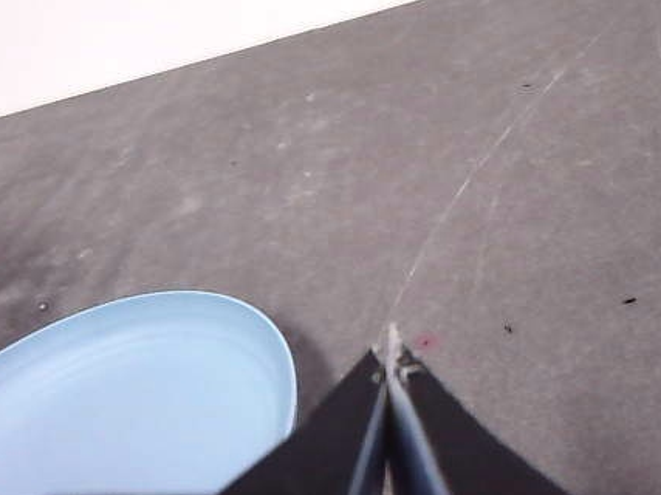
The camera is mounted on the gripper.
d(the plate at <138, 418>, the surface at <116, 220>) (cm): 22.2
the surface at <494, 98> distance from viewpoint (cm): 49.1
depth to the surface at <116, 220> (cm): 51.6
